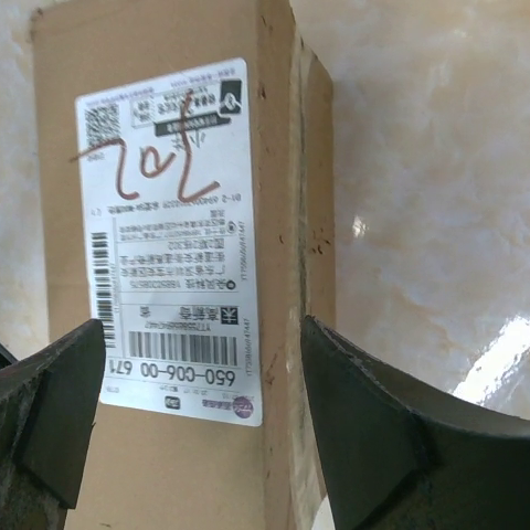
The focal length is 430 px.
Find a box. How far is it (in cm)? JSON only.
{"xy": [165, 469], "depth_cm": 17.6}
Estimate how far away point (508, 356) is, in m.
0.265
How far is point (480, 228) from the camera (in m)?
0.265
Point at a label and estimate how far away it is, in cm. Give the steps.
Position in the image: (165, 160)
Opposite edges: (161, 77), (176, 414)
Size in pixels = sqrt((176 - 161)^2 + (414 - 77)^2) = 337 px
True size: about 12.9 cm
Depth = focal length * true size / size in pixels = 430 * 12.9 / 337 = 16.5 cm
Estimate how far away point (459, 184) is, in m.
0.268
